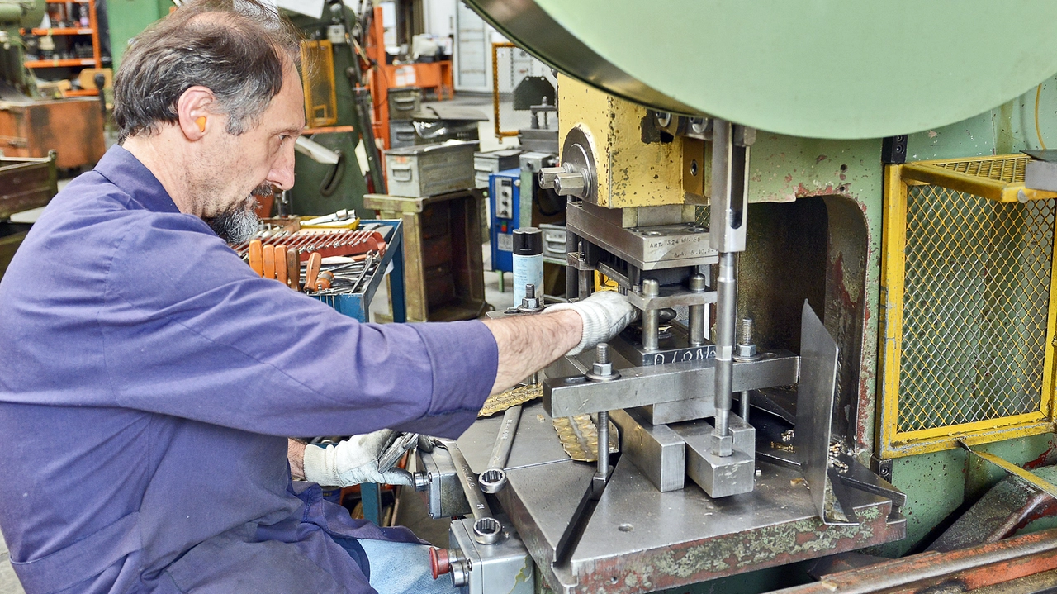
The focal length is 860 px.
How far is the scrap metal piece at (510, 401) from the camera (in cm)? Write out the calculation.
Edge pixels: (479, 411), (542, 387)
Real span ≈ 11.0 cm
Apparent span = √((542 − 479)² + (411 − 387)²) = 67 px
Depth = focal length × real span ÷ apparent span = 860 × 11.0 ÷ 67 = 141.2 cm
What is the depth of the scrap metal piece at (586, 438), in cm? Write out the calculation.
Edge pixels: (557, 434), (618, 434)
Real span ≈ 8.7 cm
Apparent span = 618 − 557 = 61 px
Depth = focal length × real span ÷ apparent span = 860 × 8.7 ÷ 61 = 122.7 cm
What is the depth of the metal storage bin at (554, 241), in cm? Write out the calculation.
Edge pixels: (555, 224), (555, 263)
Real span ≈ 15.2 cm
Apparent span = 263 − 224 = 39 px
Depth = focal length × real span ÷ apparent span = 860 × 15.2 ÷ 39 = 335.2 cm
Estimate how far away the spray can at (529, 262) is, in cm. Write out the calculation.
Edge pixels: (520, 228), (520, 306)
Real span ≈ 13.0 cm
Apparent span = 306 − 228 = 78 px
Depth = focal length × real span ÷ apparent span = 860 × 13.0 ÷ 78 = 143.3 cm
